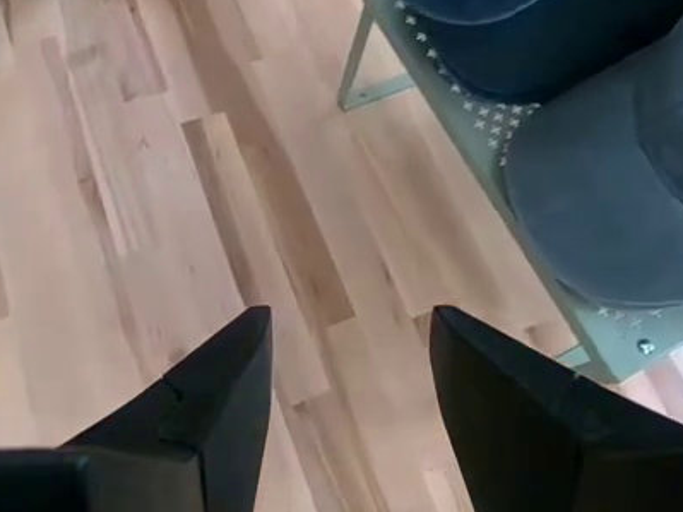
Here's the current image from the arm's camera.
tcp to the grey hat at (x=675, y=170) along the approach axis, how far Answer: 18.4 centimeters
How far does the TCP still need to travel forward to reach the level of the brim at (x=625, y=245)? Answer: 18.9 centimeters
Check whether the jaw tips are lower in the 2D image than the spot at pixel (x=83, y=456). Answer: no
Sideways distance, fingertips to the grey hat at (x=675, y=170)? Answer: right: 18.1 centimeters
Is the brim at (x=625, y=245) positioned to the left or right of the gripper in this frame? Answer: right
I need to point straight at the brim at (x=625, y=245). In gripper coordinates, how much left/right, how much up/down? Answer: right: 16.7 centimeters and down: 5.9 centimeters
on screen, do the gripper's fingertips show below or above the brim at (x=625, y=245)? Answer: below
